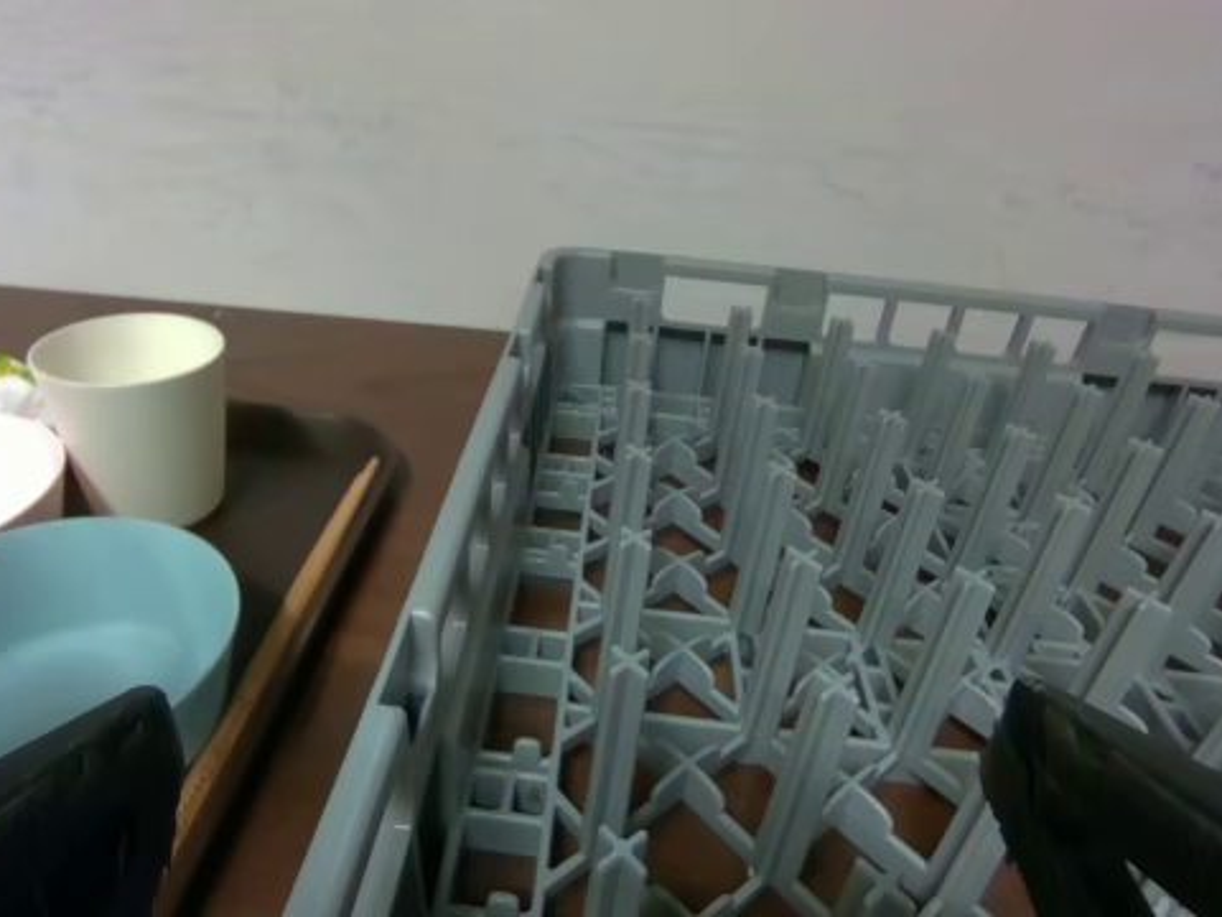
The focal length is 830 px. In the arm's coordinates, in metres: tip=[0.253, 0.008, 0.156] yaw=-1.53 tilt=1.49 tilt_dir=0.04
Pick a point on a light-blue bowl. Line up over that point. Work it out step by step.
Light-blue bowl: at (44, 650)
Spot straight below the gripper: below the image
Error right in the image ≈ -0.189 m
Error up in the image ≈ 0.165 m
Image right, in the arm's axes = (cos(yaw), sin(yaw)) = (cos(-1.53), sin(-1.53)) = (0.041, -0.999)
Image up, in the arm's axes = (-sin(yaw), cos(yaw)) = (0.999, 0.041)
Move = error right × image right + error up × image up = -0.189 × (0.041, -0.999) + 0.165 × (0.999, 0.041) = (0.157, 0.196) m
New position = tip + move = (0.253, 0.008) + (0.157, 0.196) = (0.410, 0.204) m
Distance to move = √(0.157² + 0.196²) = 0.251 m
Already lined up (within 0.02 m)? 0.251 ≥ 0.02, so no
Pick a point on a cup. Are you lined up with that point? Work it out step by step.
Cup: at (141, 408)
Spot straight below the gripper: below the image
Error right in the image ≈ -0.170 m
Error up in the image ≈ 0.230 m
Image right, in the arm's axes = (cos(yaw), sin(yaw)) = (cos(-1.53), sin(-1.53)) = (0.041, -0.999)
Image up, in the arm's axes = (-sin(yaw), cos(yaw)) = (0.999, 0.041)
Move = error right × image right + error up × image up = -0.170 × (0.041, -0.999) + 0.230 × (0.999, 0.041) = (0.223, 0.179) m
New position = tip + move = (0.253, 0.008) + (0.223, 0.179) = (0.476, 0.187) m
Distance to move = √(0.223² + 0.179²) = 0.286 m
Lined up (within 0.02 m)? 0.286 ≥ 0.02, so no
